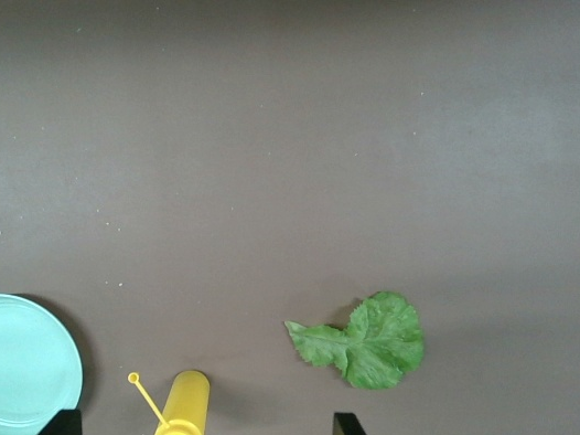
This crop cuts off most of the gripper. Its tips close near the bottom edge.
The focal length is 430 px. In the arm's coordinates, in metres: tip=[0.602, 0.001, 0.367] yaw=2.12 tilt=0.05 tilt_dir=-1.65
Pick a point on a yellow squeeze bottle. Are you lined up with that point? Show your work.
Yellow squeeze bottle: pixel (179, 433)
Spot straight below the gripper: (241, 289)
Error right in the image: about -0.054 m
Error up in the image: about -0.116 m
Image right, in the arm's axes = (cos(yaw), sin(yaw)) = (cos(2.12), sin(2.12)) = (-0.522, 0.853)
Image up, in the arm's axes = (-sin(yaw), cos(yaw)) = (-0.853, -0.522)
Move = error right * image right + error up * image up = -0.054 * (-0.522, 0.853) + (-0.116) * (-0.853, -0.522) = (0.127, 0.014) m
New position = tip + move = (0.602, 0.001) + (0.127, 0.014) = (0.729, 0.015) m
Distance to move = sqrt(0.127^2 + 0.014^2) = 0.128 m
Lined up (within 0.02 m)? 0.128 >= 0.02, so no
